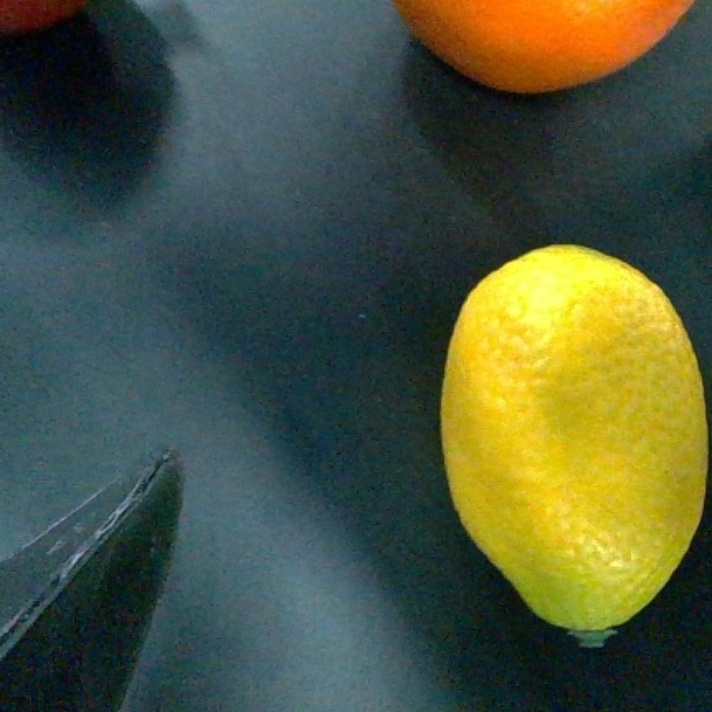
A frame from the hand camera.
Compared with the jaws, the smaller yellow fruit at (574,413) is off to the right.
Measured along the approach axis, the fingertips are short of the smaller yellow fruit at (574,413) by 1.0 inches.
